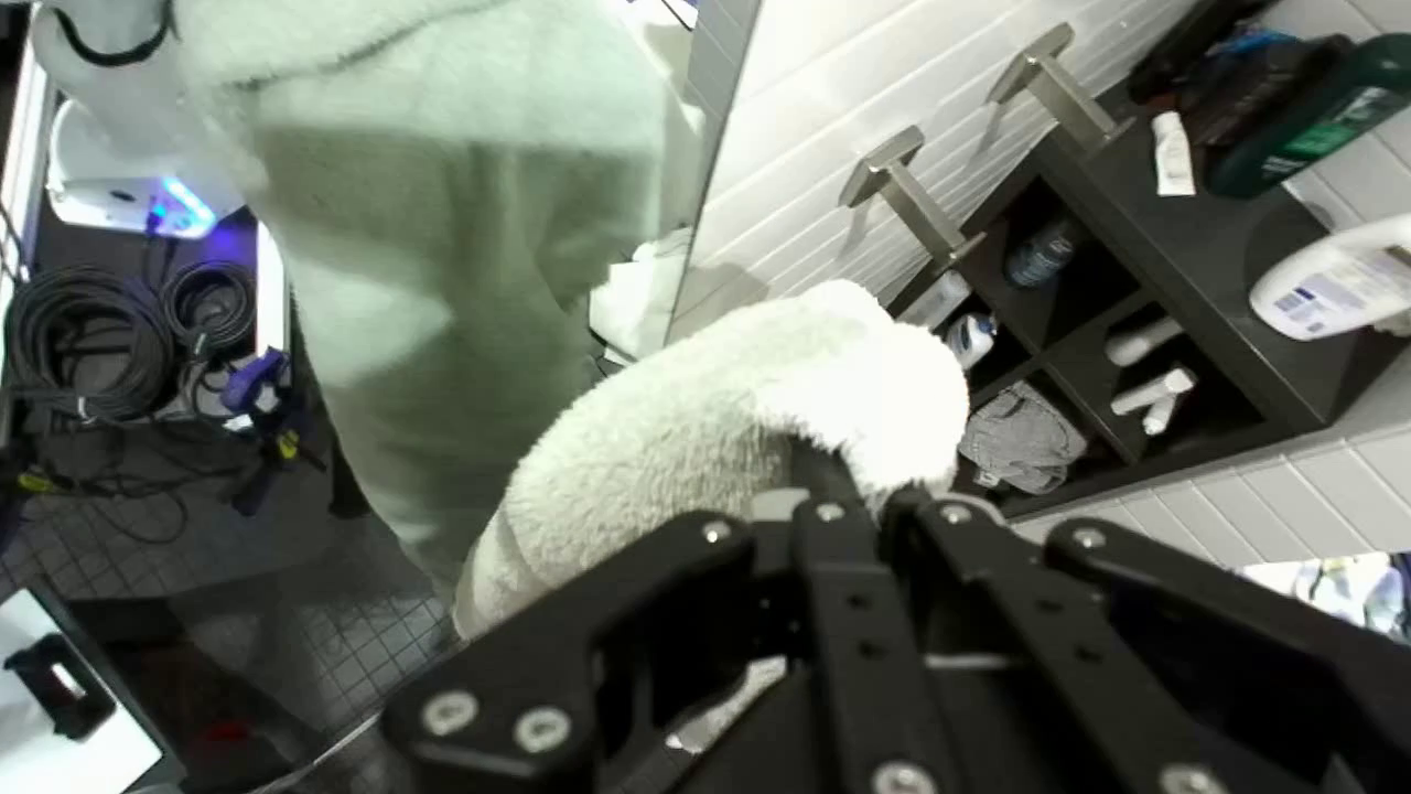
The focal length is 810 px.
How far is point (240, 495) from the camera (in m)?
0.930
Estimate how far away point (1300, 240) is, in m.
0.961
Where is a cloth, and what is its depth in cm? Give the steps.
Pixel: (1021, 442)
Edges: (981, 408), (1065, 476)
Size in pixels = sqrt((1065 - 981)^2 + (476 - 408)^2) = 108 px
Real size ≈ 17.7 cm
Depth = focal length * real size / size in pixels = 810 * 17.7 / 108 = 132.8 cm
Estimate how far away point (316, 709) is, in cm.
150.1
